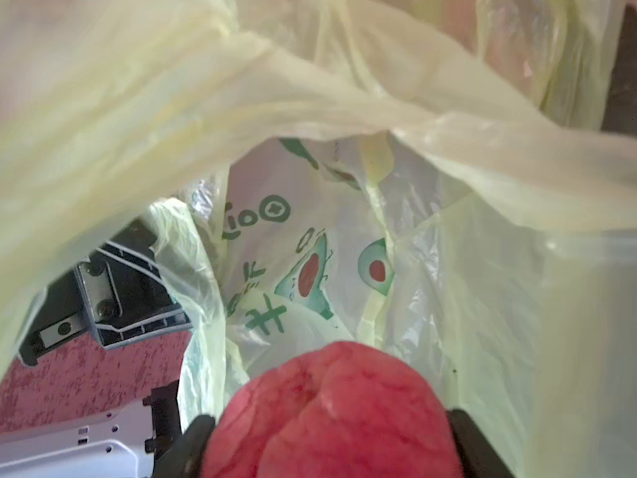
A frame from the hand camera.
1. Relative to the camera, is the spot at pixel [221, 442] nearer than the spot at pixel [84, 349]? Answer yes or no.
yes
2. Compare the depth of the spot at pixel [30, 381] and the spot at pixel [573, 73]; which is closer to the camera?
spot at pixel [573, 73]
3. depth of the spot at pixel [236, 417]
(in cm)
8.5
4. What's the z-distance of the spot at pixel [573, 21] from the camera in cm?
20.1
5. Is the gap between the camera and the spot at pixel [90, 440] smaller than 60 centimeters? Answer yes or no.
yes
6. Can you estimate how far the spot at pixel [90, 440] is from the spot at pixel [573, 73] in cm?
50.5
